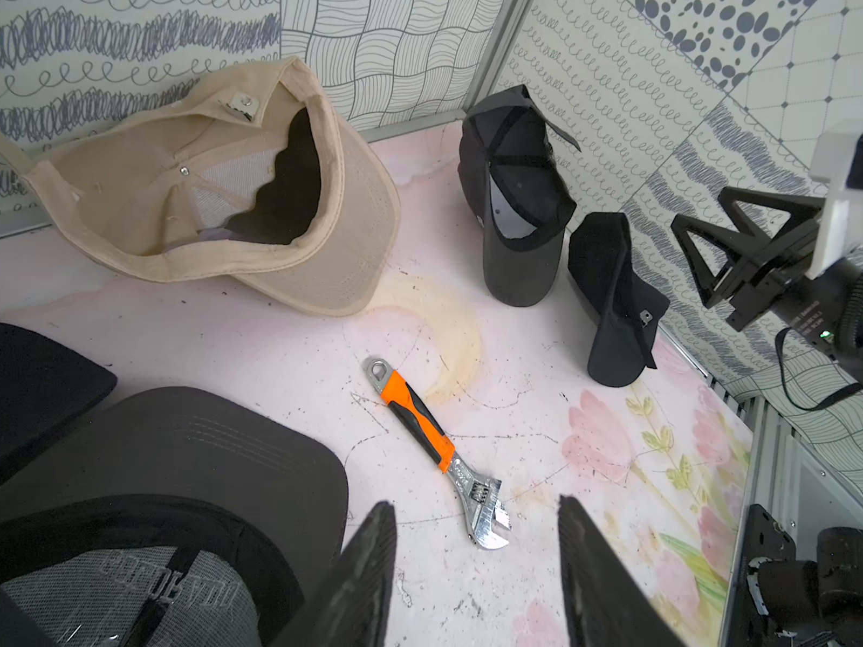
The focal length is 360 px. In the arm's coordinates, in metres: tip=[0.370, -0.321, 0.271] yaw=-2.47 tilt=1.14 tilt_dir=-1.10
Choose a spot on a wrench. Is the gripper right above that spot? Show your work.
Wrench: pixel (432, 437)
Going straight down, the gripper lands at: (350, 572)
Offset right in the picture ≈ 0.053 m
Offset up in the picture ≈ 0.101 m
Picture right, in the arm's axes = (cos(yaw), sin(yaw)) = (cos(-2.47), sin(-2.47)) = (-0.783, -0.622)
Picture up, in the arm's axes = (-sin(yaw), cos(yaw)) = (0.622, -0.783)
Move = offset right * picture right + offset up * picture up = 0.053 * (-0.783, -0.622) + 0.101 * (0.622, -0.783) = (0.021, -0.112) m
Target = tip + move = (0.370, -0.321) + (0.021, -0.112) = (0.391, -0.433) m
Length of the move = sqrt(0.021^2 + (-0.112)^2) = 0.114 m
Lined up (within 0.02 m)? 0.114 >= 0.02, so no
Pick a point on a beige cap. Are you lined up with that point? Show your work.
Beige cap: pixel (201, 185)
Going straight down, the gripper lands at: (350, 572)
Offset right in the picture ≈ -0.210 m
Offset up in the picture ≈ 0.303 m
Picture right, in the arm's axes = (cos(yaw), sin(yaw)) = (cos(-2.47), sin(-2.47)) = (-0.783, -0.622)
Picture up, in the arm's axes = (-sin(yaw), cos(yaw)) = (0.622, -0.783)
Move = offset right * picture right + offset up * picture up = -0.210 * (-0.783, -0.622) + 0.303 * (0.622, -0.783) = (0.353, -0.107) m
Target = tip + move = (0.370, -0.321) + (0.353, -0.107) = (0.723, -0.428) m
Length of the move = sqrt(0.353^2 + (-0.107)^2) = 0.369 m
Lined up (within 0.02 m)? 0.369 >= 0.02, so no
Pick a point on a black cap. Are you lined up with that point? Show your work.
Black cap: pixel (617, 291)
Going straight down, the gripper lands at: (350, 572)
Offset right in the picture ≈ 0.264 m
Offset up in the picture ≈ 0.279 m
Picture right, in the arm's axes = (cos(yaw), sin(yaw)) = (cos(-2.47), sin(-2.47)) = (-0.783, -0.622)
Picture up, in the arm's axes = (-sin(yaw), cos(yaw)) = (0.622, -0.783)
Move = offset right * picture right + offset up * picture up = 0.264 * (-0.783, -0.622) + 0.279 * (0.622, -0.783) = (-0.033, -0.383) m
Target = tip + move = (0.370, -0.321) + (-0.033, -0.383) = (0.337, -0.704) m
Length of the move = sqrt((-0.033)^2 + (-0.383)^2) = 0.384 m
Lined up (within 0.02 m)? 0.384 >= 0.02, so no
